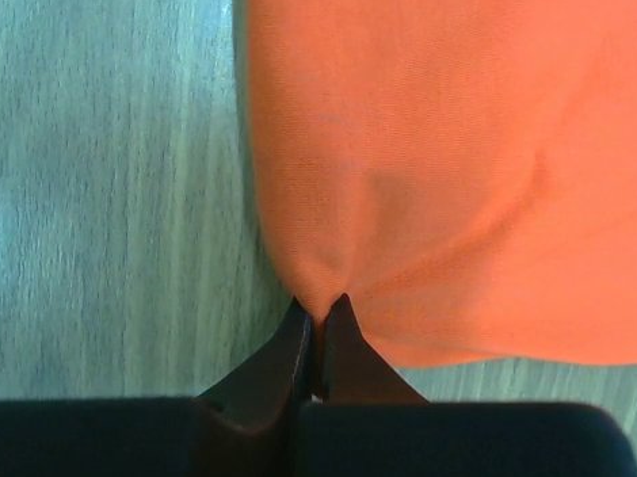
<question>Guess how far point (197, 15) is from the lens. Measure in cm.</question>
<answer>Somewhere near 13.2 centimetres.</answer>
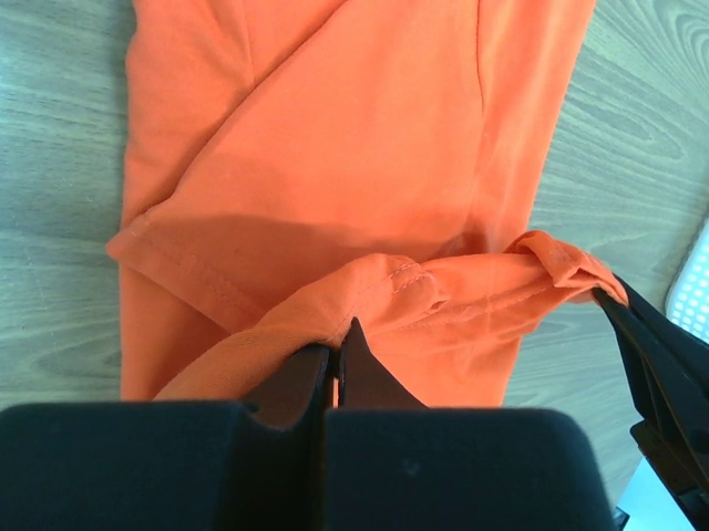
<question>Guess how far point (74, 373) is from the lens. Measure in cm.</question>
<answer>Somewhere near 17.6 centimetres.</answer>
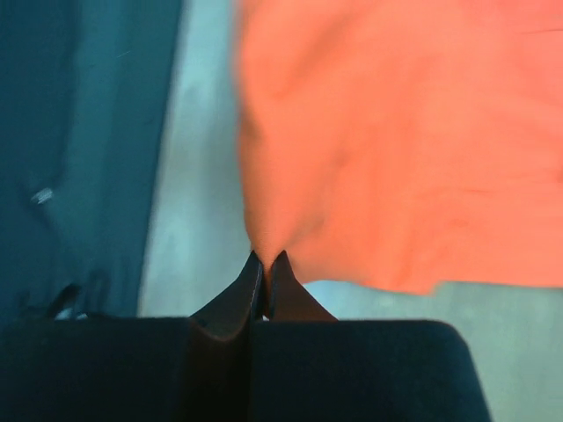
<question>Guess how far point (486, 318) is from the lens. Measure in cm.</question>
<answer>Somewhere near 27.4 centimetres.</answer>
